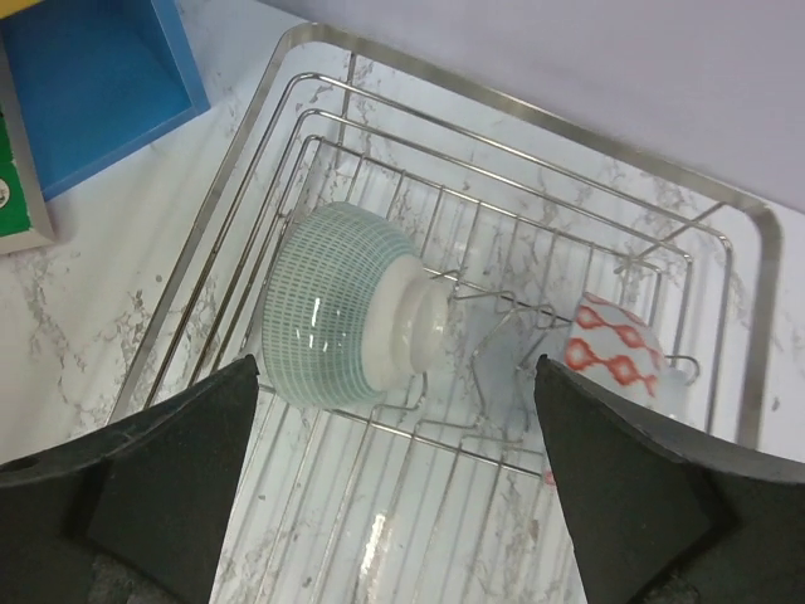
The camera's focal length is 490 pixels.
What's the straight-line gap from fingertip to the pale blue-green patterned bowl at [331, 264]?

Looks like 8.7 centimeters.

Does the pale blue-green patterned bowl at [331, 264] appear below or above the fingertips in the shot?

The pale blue-green patterned bowl at [331, 264] appears above the fingertips in the shot.

